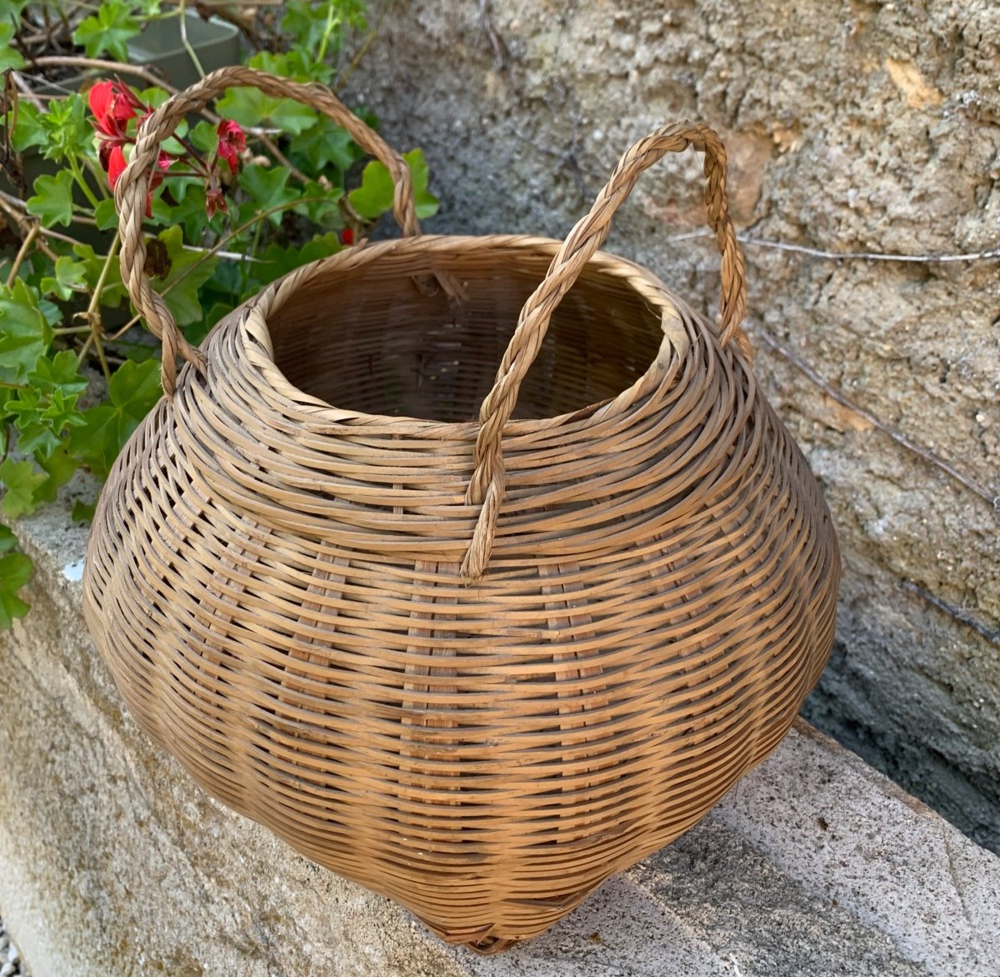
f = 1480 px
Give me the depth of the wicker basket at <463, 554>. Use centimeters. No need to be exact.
around 58 centimeters
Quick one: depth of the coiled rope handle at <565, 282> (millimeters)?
around 564 millimeters
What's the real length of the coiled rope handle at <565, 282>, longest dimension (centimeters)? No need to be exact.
around 20 centimeters
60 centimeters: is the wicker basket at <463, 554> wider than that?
no
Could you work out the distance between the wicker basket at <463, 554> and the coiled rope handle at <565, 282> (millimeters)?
around 113 millimeters
